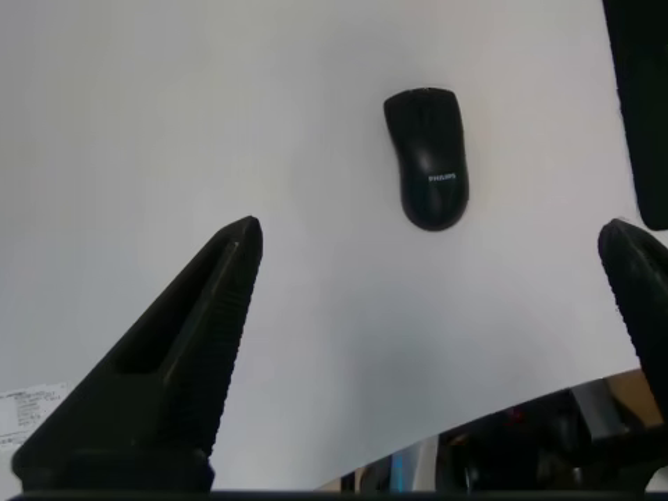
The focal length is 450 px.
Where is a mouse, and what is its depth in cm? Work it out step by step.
Pixel: (422, 112)
Opposite edges: (418, 90), (445, 229)
Size in pixels = √((445 - 418)² + (229 - 90)²) = 142 px
True size ≈ 10.9 cm
Depth = focal length × true size / size in pixels = 450 × 10.9 / 142 = 34.5 cm
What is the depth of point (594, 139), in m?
0.39
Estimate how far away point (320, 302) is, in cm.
34.8
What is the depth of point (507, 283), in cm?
37.3
